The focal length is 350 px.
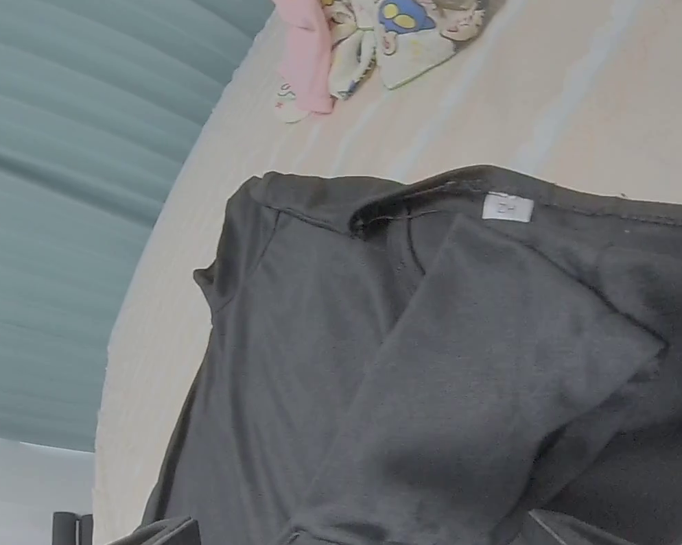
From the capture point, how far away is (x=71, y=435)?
6.415 ft

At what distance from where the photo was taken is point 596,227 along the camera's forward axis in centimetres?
11.4

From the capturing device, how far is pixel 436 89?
22.1 centimetres

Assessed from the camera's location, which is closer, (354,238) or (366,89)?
(354,238)

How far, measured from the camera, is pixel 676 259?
0.087m

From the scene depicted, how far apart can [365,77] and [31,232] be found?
1.759 meters

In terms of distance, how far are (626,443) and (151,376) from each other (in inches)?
24.26

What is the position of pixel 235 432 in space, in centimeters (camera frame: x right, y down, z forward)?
(-8.0, 11.6, 24.0)

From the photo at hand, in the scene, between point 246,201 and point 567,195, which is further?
point 246,201

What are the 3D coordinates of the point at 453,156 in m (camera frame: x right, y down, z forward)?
(0.060, -0.063, 0.187)

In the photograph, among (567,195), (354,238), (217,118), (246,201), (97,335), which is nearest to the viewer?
(567,195)

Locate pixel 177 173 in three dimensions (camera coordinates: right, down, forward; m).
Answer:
(-0.704, -0.449, 1.484)

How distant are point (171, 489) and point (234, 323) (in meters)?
0.202

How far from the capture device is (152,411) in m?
0.466

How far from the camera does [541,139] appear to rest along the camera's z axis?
0.488ft

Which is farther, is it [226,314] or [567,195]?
[226,314]

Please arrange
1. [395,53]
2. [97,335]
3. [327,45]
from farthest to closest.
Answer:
[97,335] → [327,45] → [395,53]

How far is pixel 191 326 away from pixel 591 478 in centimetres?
43.4

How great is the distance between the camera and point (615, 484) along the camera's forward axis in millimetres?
71

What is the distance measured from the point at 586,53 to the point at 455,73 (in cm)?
8.5

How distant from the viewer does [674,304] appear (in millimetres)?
80

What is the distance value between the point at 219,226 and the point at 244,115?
0.281m

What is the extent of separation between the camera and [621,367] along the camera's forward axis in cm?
8.0
